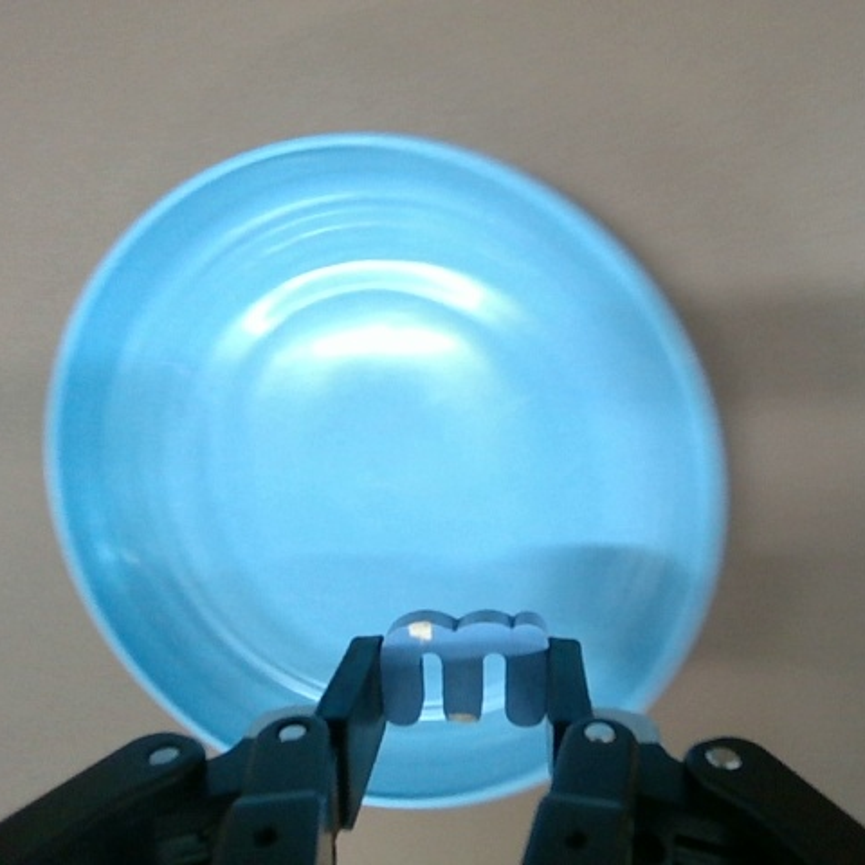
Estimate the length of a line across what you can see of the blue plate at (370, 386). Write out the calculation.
Real size: about 19.5 cm
Edge pixels: (47, 460), (710, 402)
Size in pixels = sqrt((710 - 47)^2 + (460 - 402)^2) = 666 px
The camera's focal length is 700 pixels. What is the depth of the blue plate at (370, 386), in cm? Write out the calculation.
Distance from the camera = focal length * real size / size in pixels = 700 * 19.5 / 666 = 20.5 cm
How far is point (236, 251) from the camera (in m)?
0.207
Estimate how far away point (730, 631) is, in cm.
21.7
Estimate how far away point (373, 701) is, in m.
0.146
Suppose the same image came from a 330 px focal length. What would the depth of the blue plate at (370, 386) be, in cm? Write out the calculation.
Distance from the camera = focal length * real size / size in pixels = 330 * 19.5 / 666 = 9.7 cm
